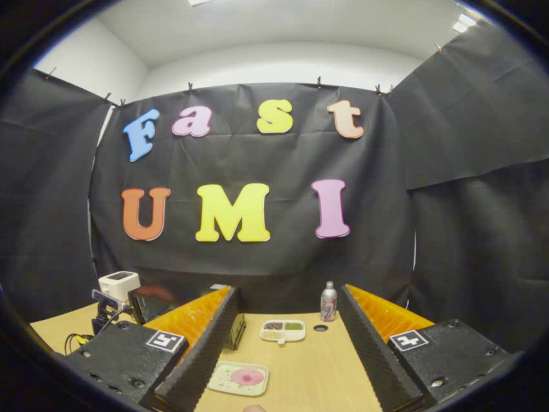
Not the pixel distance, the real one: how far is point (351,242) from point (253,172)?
0.579m
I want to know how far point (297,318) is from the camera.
0.724m
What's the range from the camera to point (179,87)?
1.145m
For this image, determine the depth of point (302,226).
0.898m
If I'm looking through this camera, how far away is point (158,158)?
0.953m
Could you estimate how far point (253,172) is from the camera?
0.942m
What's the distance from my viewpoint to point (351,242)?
0.885m
